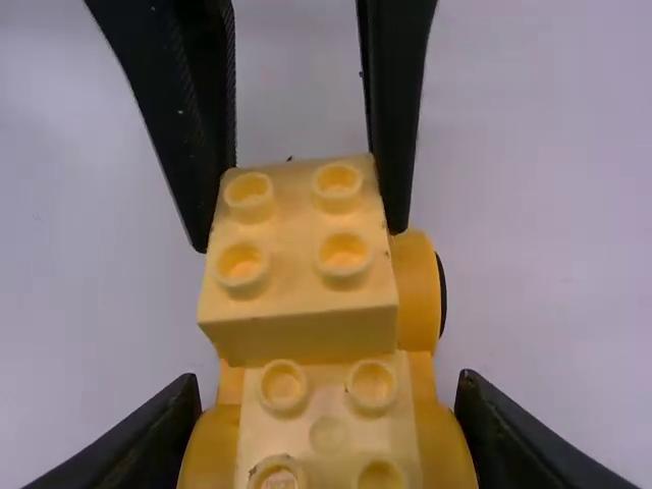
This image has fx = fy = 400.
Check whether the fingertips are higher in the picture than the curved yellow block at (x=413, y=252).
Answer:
No
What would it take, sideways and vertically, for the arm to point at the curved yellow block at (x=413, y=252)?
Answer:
Right: 2.0cm; up: 2.9cm
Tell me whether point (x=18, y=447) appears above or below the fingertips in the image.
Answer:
Below
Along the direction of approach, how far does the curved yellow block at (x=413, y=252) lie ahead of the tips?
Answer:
1.8cm
